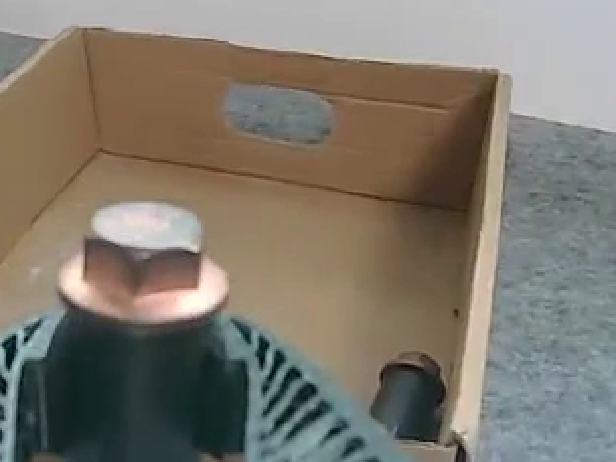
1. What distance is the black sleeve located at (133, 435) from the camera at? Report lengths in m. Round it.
Its depth is about 0.11 m.
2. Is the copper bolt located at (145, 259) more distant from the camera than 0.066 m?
Yes.
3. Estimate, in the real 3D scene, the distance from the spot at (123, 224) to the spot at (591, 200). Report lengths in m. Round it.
I get 0.32 m.
